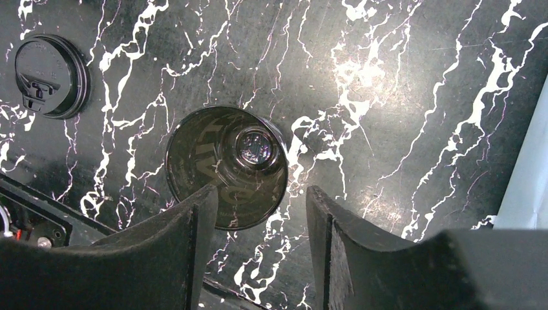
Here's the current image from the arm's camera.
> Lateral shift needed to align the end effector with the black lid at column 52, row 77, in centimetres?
22.4 left
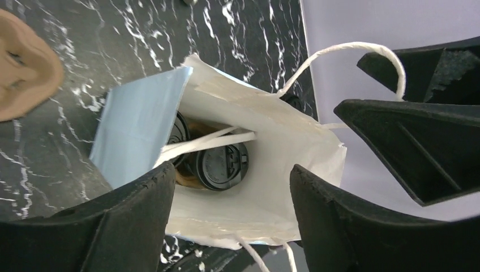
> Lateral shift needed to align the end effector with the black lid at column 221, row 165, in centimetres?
1.9 left
